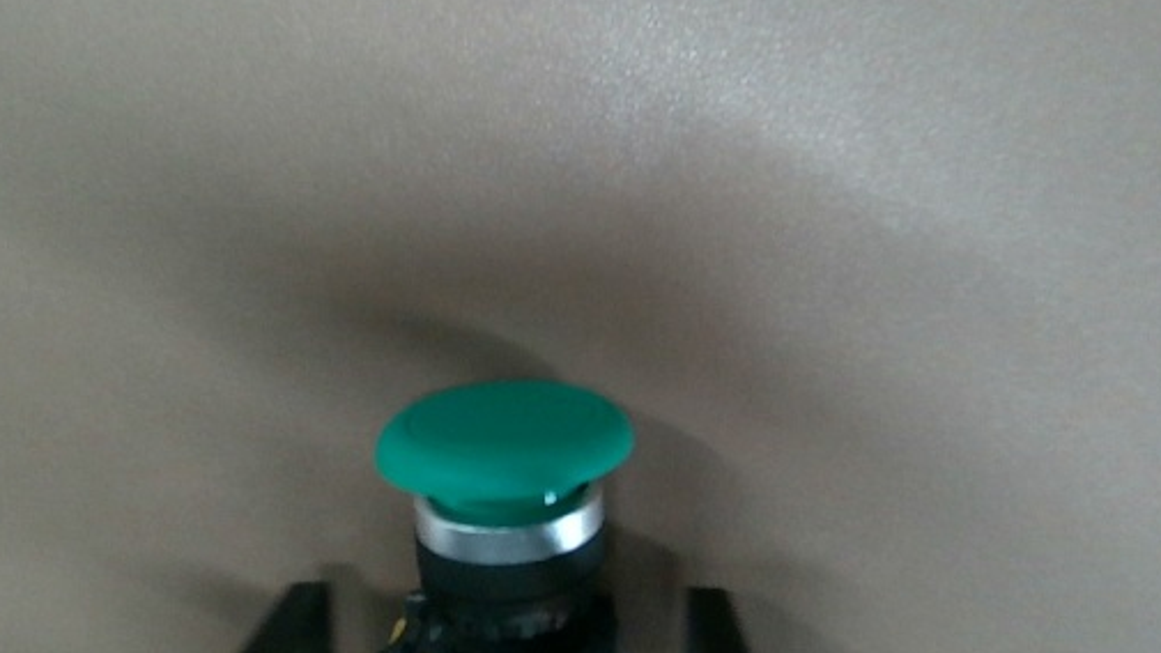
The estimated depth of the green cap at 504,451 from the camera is 123 mm.
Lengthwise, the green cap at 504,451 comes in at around 36 mm.
